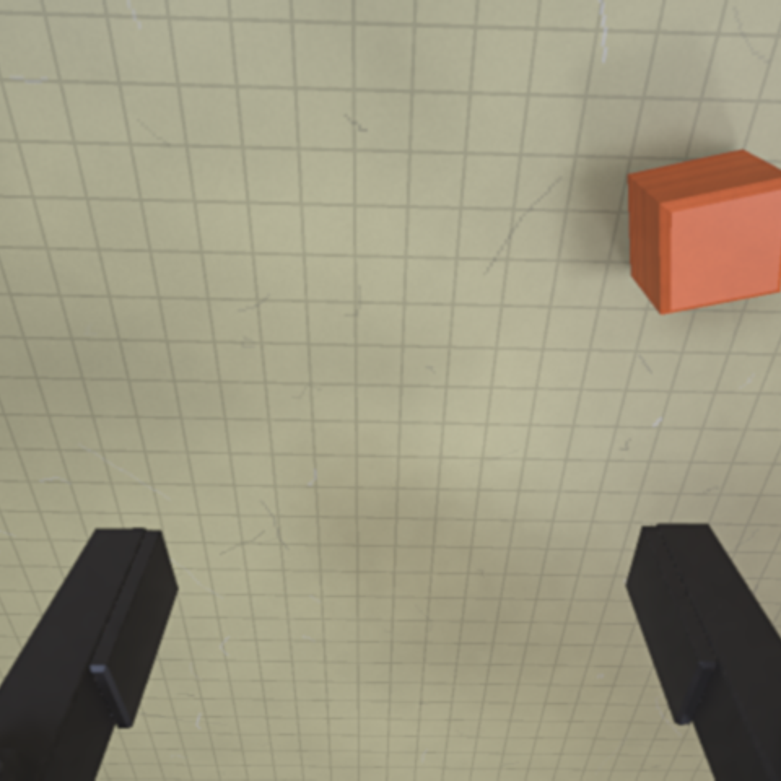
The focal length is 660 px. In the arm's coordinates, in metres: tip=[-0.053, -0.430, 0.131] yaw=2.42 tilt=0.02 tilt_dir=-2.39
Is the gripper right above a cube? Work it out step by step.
Cube: at (708, 230)
Going straight down, the gripper lands at: (399, 369)
Gap right in the picture ≈ 0.054 m
Gap up in the picture ≈ 0.041 m
Picture right, in the arm's axes = (cos(yaw), sin(yaw)) = (cos(2.42), sin(2.42)) = (-0.751, 0.661)
Picture up, in the arm's axes = (-sin(yaw), cos(yaw)) = (-0.661, -0.751)
Move = gap right * picture right + gap up * picture up = 0.054 * (-0.751, 0.661) + 0.041 * (-0.661, -0.751) = (-0.068, 0.005) m
New position = tip + move = (-0.053, -0.430) + (-0.068, 0.005) = (-0.121, -0.425) m
Distance to move = sqrt((-0.068)^2 + 0.005^2) = 0.068 m
Lined up (within 0.02 m)? 0.068 >= 0.02, so no
